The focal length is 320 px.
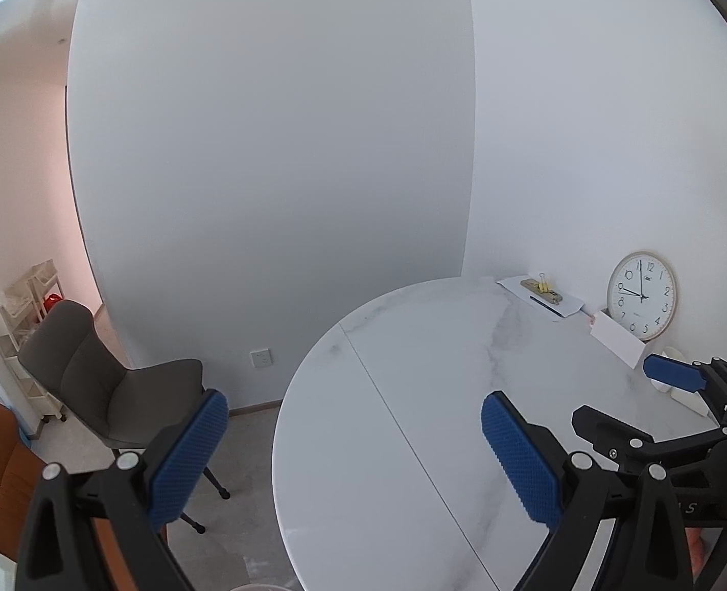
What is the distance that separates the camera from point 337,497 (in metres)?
0.406

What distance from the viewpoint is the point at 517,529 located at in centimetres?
33.1

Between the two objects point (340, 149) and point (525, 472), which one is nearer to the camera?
point (525, 472)

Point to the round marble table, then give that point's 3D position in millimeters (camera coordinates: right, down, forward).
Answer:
(411, 387), at (100, 188, 624)

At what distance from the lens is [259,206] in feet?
3.464

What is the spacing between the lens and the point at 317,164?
106.6 cm

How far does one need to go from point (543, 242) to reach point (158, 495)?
1.218 m

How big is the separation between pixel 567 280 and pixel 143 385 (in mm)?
1627

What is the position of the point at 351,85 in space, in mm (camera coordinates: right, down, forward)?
(-37, -767, 961)

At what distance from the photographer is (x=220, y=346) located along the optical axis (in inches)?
49.13

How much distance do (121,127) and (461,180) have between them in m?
1.385

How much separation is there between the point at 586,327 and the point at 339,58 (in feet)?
4.012

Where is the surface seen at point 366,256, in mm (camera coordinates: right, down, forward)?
(13, -161, 1305)

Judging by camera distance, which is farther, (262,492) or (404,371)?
(262,492)

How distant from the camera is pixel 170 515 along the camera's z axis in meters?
0.061

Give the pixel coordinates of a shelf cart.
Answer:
[23,305]

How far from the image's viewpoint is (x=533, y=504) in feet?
0.231

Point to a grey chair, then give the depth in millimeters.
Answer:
[104, 377], 896 millimeters

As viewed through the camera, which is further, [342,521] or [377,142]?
[377,142]

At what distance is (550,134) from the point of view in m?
0.837
